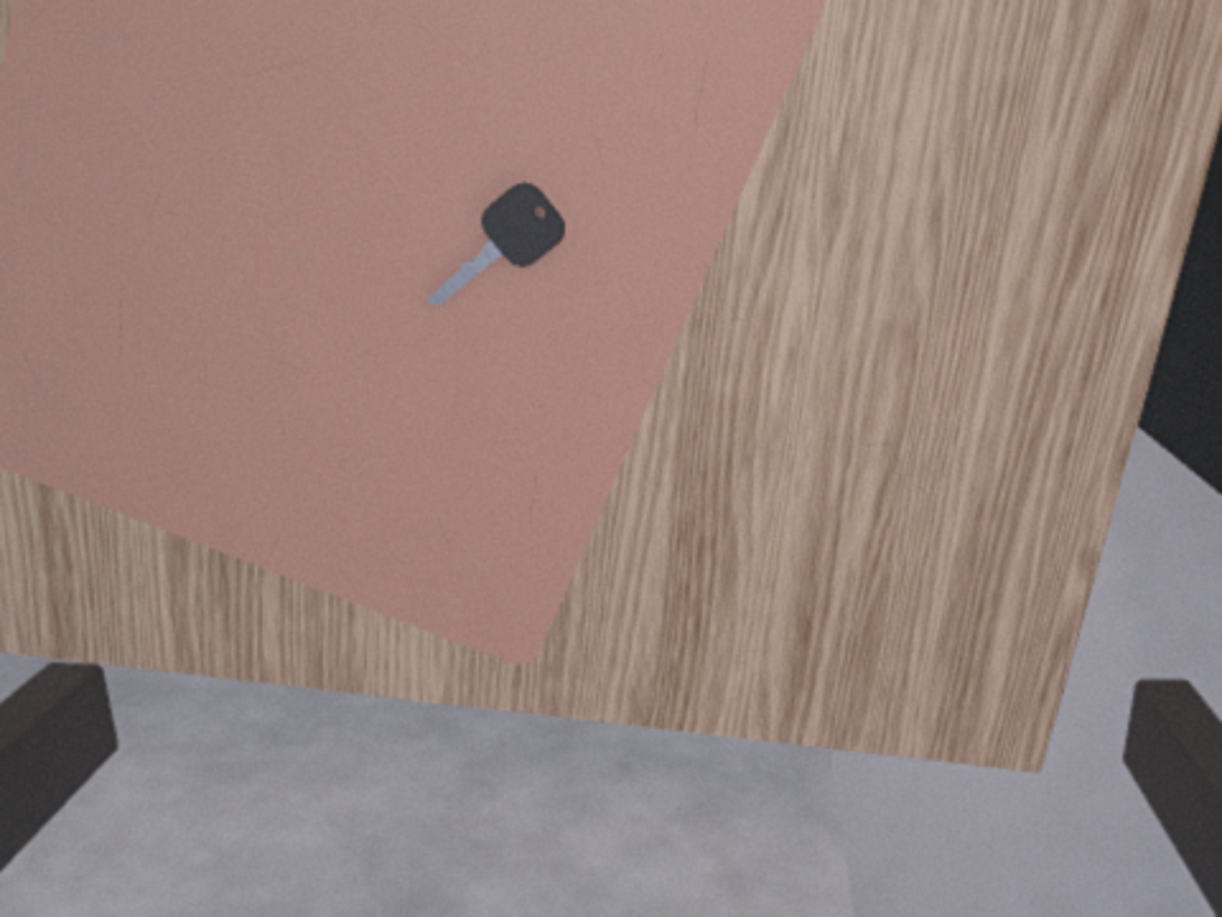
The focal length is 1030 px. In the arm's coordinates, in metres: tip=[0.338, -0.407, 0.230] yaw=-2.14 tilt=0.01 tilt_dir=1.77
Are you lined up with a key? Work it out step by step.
Key: pixel (510, 235)
Going straight down, the gripper lands at: (702, 290)
Error right in the image ≈ -0.064 m
Error up in the image ≈ 0.017 m
Image right, in the arm's axes = (cos(yaw), sin(yaw)) = (cos(-2.14), sin(-2.14)) = (-0.539, -0.842)
Image up, in the arm's axes = (-sin(yaw), cos(yaw)) = (0.842, -0.539)
Move = error right · image right + error up · image up = -0.064 · (-0.539, -0.842) + 0.017 · (0.842, -0.539) = (0.049, 0.045) m
Target = tip + move = (0.338, -0.407) + (0.049, 0.045) = (0.387, -0.362) m
Distance to move = √(0.049² + 0.045²) = 0.067 m
Lined up (within 0.02 m)? 0.067 ≥ 0.02, so no
